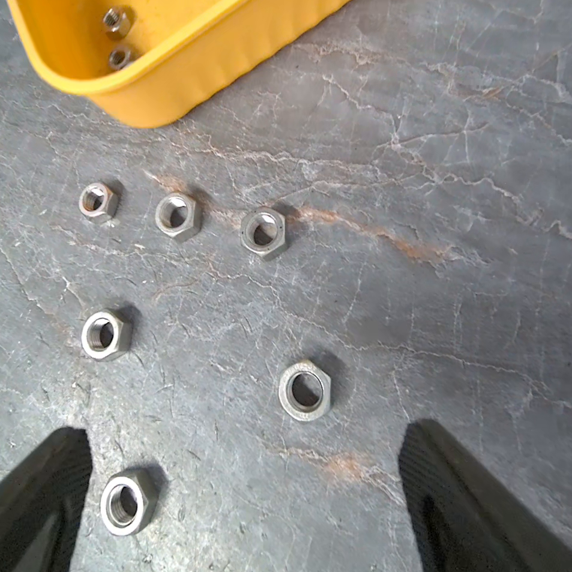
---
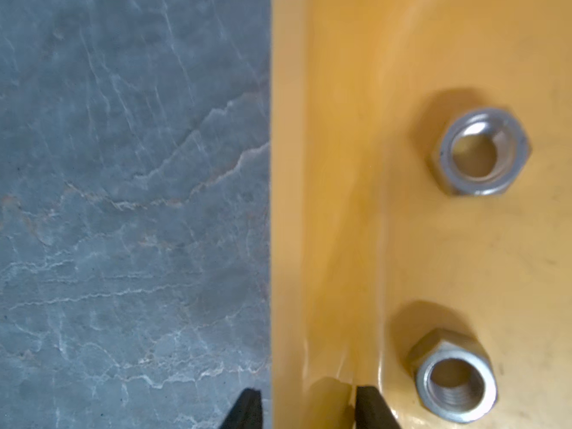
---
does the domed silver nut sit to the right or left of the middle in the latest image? right
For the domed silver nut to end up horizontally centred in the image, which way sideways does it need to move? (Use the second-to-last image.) right
